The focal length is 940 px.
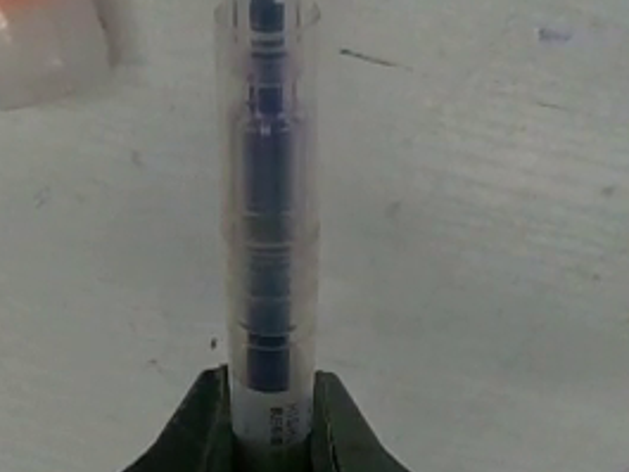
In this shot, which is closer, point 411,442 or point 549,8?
point 549,8

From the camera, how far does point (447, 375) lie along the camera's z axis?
194mm

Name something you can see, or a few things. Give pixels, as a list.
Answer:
- thin clear pen (264,195)

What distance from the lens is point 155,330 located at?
0.625 ft

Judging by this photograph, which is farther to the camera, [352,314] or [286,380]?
[352,314]

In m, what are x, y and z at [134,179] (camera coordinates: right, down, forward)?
(-0.034, -0.011, 0.177)

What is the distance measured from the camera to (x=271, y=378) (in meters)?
0.12

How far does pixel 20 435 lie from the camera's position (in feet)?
0.66

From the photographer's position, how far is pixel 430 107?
170mm

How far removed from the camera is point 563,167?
0.17m

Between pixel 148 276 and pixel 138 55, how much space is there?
4.4 cm

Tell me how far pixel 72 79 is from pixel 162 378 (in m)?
0.07

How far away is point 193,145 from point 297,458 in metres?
0.08

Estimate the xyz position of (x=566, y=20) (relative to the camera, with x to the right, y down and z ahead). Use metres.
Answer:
(0.044, -0.038, 0.164)

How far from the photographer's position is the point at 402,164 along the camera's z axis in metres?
0.17

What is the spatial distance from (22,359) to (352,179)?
3.14 inches

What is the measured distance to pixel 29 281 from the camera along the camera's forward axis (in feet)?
0.61

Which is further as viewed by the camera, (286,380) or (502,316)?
(502,316)
